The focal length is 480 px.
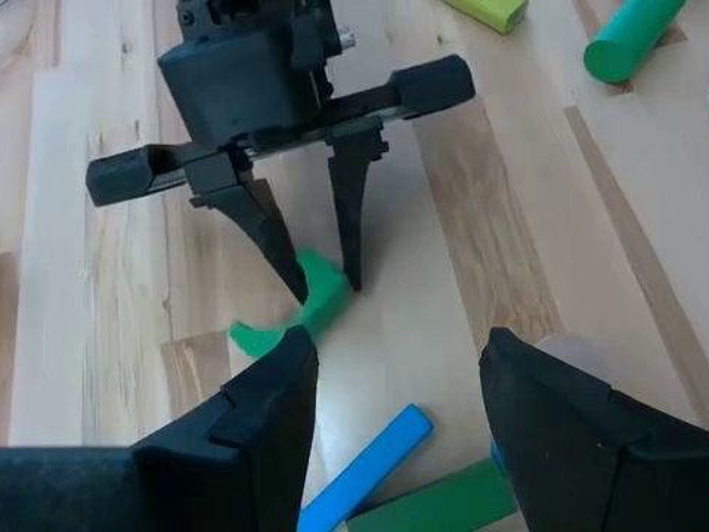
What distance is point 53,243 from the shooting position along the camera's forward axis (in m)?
0.304

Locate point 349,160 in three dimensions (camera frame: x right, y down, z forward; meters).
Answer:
(-0.002, -0.048, 0.220)

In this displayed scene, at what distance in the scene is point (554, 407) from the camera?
0.241ft

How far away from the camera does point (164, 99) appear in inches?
13.14

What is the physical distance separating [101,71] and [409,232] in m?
0.264

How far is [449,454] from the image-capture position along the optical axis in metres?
0.229

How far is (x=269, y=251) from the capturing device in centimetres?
23.7

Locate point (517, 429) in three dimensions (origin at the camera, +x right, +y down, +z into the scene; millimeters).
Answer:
(29, 29, 86)

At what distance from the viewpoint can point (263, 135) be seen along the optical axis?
0.216 m

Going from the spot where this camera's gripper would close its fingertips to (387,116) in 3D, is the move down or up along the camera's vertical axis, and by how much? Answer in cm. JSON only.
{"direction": "up", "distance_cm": 8.9}

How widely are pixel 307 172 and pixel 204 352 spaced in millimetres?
124

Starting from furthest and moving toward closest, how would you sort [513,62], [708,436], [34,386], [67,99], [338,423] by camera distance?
1. [67,99]
2. [513,62]
3. [34,386]
4. [338,423]
5. [708,436]

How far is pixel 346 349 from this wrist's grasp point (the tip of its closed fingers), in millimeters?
148

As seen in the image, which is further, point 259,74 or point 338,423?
point 338,423

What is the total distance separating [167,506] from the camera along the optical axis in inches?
1.53

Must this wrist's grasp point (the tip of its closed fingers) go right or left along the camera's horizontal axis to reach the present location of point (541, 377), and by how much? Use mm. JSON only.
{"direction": "right", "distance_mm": 21}

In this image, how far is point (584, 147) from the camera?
0.277 metres

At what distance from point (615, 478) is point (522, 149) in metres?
0.251

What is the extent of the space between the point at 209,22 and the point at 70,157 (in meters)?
0.195

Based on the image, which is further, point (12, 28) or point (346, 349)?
point (12, 28)

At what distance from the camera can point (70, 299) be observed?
0.946 ft

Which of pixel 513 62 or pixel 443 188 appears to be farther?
pixel 513 62

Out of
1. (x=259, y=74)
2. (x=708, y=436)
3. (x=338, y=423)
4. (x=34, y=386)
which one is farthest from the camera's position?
(x=34, y=386)

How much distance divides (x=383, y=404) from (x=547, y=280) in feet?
0.355

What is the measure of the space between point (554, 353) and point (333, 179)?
12.2cm

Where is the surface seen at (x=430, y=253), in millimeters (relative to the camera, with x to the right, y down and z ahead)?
(42, -7, 267)

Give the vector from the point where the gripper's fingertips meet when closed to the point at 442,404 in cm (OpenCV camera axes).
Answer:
(3.4, 4.9, 12.9)
